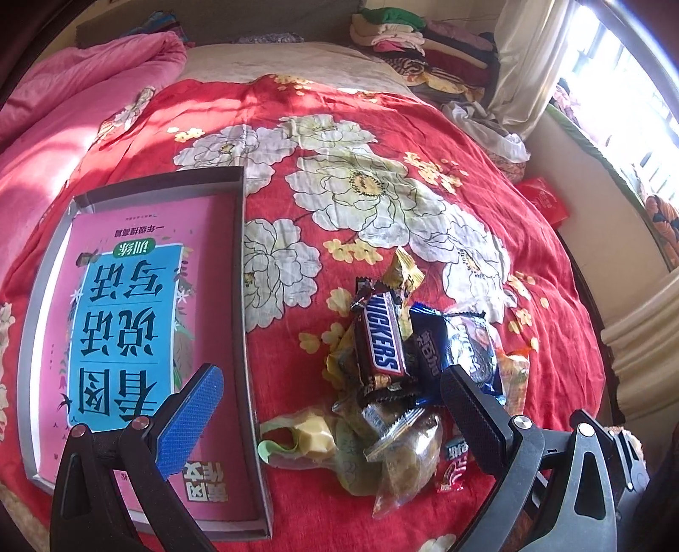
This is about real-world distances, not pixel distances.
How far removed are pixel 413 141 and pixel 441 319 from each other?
0.362 meters

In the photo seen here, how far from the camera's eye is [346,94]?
455mm

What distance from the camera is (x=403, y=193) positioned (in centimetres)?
27.9

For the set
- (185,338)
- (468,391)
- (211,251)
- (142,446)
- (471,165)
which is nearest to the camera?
(142,446)

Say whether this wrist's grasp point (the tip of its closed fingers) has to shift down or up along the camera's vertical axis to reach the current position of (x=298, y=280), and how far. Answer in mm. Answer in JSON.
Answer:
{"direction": "up", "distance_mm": 44}

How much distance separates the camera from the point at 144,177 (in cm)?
20.2

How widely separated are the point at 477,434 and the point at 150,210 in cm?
30.8

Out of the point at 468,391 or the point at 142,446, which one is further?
the point at 468,391

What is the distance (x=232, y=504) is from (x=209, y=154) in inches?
14.30

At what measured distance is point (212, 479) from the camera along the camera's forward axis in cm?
12.6

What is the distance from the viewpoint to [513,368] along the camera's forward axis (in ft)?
0.509

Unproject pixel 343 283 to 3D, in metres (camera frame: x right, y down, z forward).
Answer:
(0.007, -0.006, 0.210)

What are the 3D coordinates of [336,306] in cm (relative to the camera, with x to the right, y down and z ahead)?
(0.2, 1.2, 20.0)

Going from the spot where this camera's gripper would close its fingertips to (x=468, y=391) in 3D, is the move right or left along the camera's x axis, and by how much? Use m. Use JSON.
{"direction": "right", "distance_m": 0.051}

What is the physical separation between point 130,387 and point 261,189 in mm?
226

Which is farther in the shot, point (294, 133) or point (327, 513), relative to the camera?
point (294, 133)

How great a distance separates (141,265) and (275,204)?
0.143m

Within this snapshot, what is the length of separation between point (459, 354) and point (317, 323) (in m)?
0.102

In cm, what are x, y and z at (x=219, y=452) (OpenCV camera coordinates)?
(-7.6, 10.6, 13.7)

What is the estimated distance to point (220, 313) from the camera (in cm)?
18.4

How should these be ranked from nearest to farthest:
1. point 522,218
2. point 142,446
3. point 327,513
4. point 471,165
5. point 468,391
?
point 142,446 → point 468,391 → point 327,513 → point 522,218 → point 471,165

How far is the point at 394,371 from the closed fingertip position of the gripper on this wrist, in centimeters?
4.0

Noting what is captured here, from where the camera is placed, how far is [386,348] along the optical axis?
151 mm

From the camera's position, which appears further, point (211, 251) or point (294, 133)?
point (294, 133)

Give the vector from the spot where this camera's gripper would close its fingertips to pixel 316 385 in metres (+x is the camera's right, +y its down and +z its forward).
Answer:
(-0.012, 0.030, 0.041)

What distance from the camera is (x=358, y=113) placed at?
408mm

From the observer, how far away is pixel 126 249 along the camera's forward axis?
0.190m
